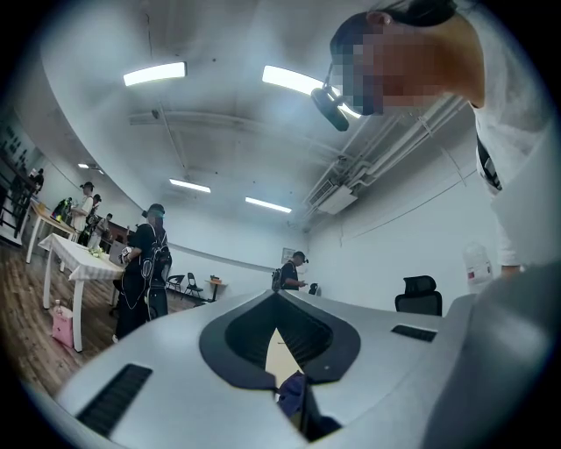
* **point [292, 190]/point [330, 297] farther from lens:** point [292, 190]
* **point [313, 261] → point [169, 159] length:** 5.44 m
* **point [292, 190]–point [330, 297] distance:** 3.02 m
